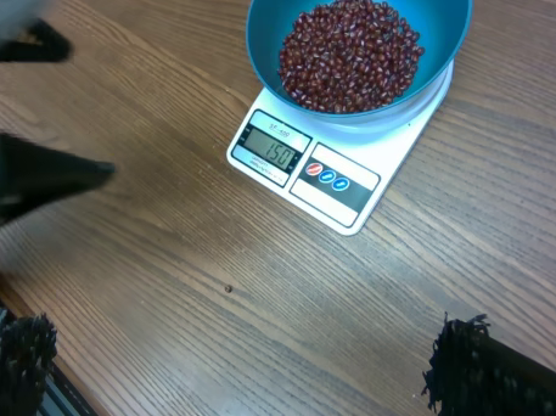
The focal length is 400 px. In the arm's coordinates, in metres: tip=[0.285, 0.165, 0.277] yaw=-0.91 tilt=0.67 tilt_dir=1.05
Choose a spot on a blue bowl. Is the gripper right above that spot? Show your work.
Blue bowl: at (430, 0)
Going straight down, the gripper lands at: (336, 289)
Offset right in the picture ≈ 0.089 m
Offset up in the picture ≈ 0.236 m
Picture right, in the arm's axes = (cos(yaw), sin(yaw)) = (cos(-0.91), sin(-0.91)) = (0.614, -0.790)
Picture up, in the arm's axes = (-sin(yaw), cos(yaw)) = (0.790, 0.614)
Move = offset right * picture right + offset up * picture up = 0.089 * (0.614, -0.790) + 0.236 * (0.790, 0.614) = (0.241, 0.075) m
Target = tip + move = (0.285, 0.165) + (0.241, 0.075) = (0.526, 0.240) m
Length of the move = sqrt(0.241^2 + 0.075^2) = 0.252 m
Lined up (within 0.02 m)? 0.252 >= 0.02, so no
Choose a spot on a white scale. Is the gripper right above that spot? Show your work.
White scale: at (325, 161)
Going straight down, the gripper lands at: (336, 289)
Offset right in the picture ≈ -0.005 m
Offset up in the picture ≈ 0.118 m
Picture right, in the arm's axes = (cos(yaw), sin(yaw)) = (cos(-0.91), sin(-0.91)) = (0.614, -0.790)
Picture up, in the arm's axes = (-sin(yaw), cos(yaw)) = (0.790, 0.614)
Move = offset right * picture right + offset up * picture up = -0.005 * (0.614, -0.790) + 0.118 * (0.790, 0.614) = (0.090, 0.076) m
Target = tip + move = (0.285, 0.165) + (0.090, 0.076) = (0.375, 0.241) m
Length of the move = sqrt(0.090^2 + 0.076^2) = 0.118 m
Lined up (within 0.02 m)? 0.118 >= 0.02, so no
